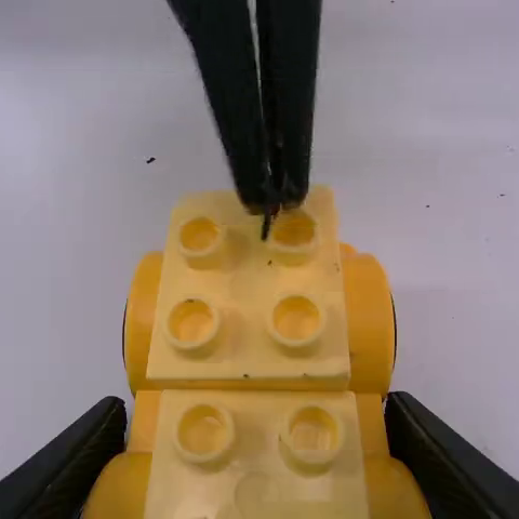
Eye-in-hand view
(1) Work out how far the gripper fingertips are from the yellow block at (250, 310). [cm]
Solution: ~3.7 centimetres
